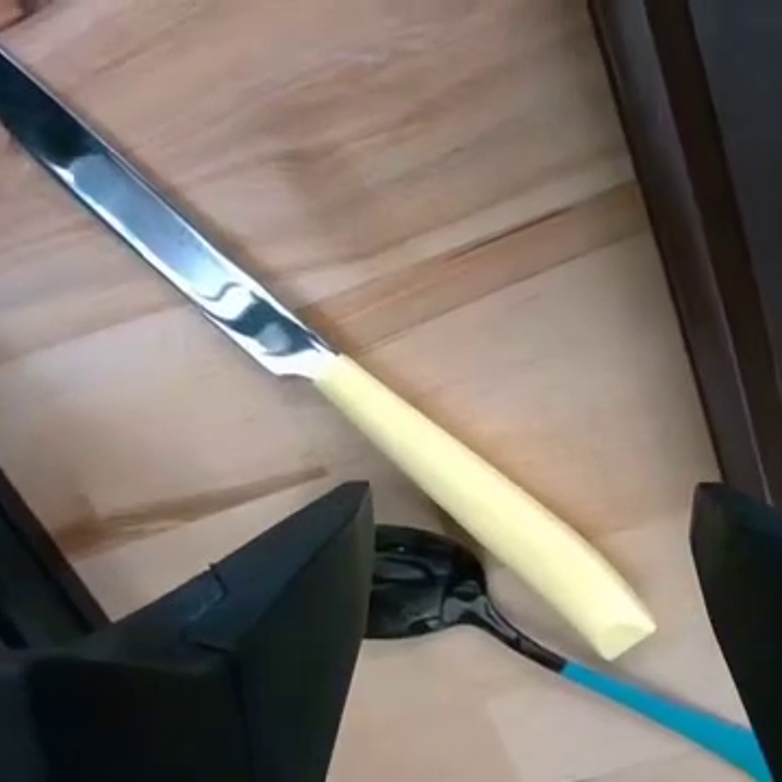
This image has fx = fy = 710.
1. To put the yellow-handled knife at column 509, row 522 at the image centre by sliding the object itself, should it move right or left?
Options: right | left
left
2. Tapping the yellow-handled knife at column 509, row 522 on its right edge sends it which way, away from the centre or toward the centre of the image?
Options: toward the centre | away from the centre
toward the centre
